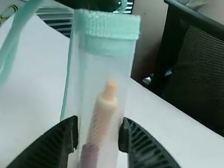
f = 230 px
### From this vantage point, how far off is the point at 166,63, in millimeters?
702 millimeters

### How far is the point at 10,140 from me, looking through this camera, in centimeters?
32.9 centimeters

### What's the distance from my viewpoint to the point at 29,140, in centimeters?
33.7 centimeters

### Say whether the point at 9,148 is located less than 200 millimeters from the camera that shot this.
no

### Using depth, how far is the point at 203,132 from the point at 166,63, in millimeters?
271 millimeters

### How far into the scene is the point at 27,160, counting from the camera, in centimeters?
9.2 centimeters

